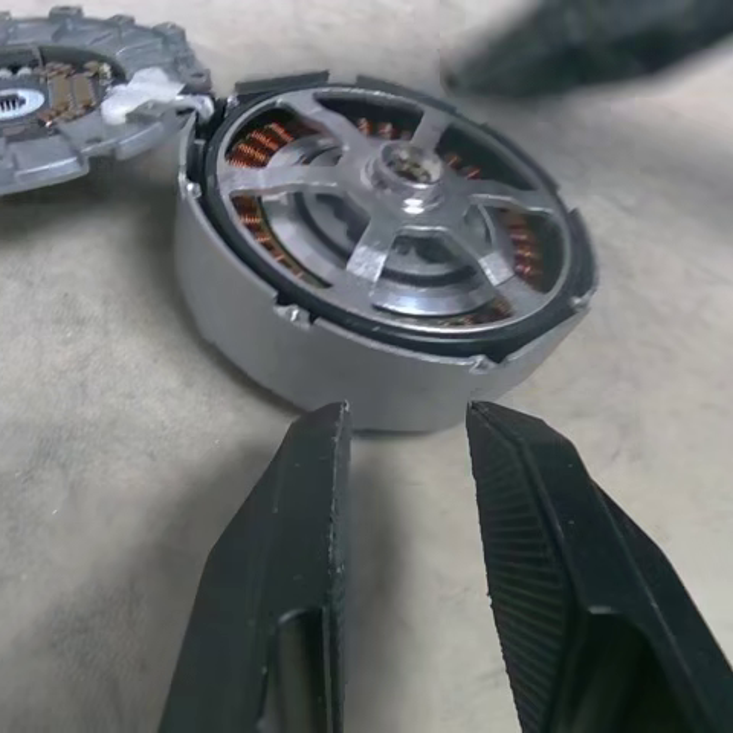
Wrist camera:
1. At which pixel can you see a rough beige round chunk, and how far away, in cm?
I don't see the rough beige round chunk anywhere in the frame.
2. Does a 17 cm opening suffice to grasp the housing near (x=310, y=344) across its width?
yes
